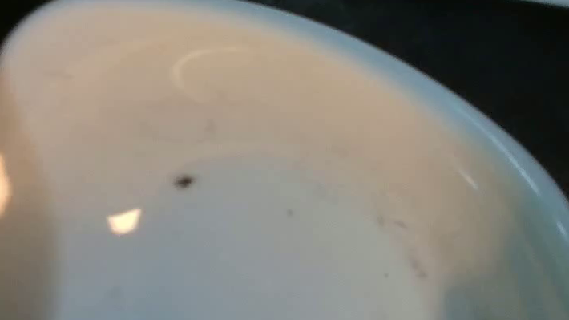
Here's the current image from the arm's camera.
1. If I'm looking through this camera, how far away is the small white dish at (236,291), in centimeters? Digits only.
14
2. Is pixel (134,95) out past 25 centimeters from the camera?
no
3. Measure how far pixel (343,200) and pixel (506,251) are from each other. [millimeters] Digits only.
30
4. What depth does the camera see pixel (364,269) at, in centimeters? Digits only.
14
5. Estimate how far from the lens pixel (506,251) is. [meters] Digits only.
0.12
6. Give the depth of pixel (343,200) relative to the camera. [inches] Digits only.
5
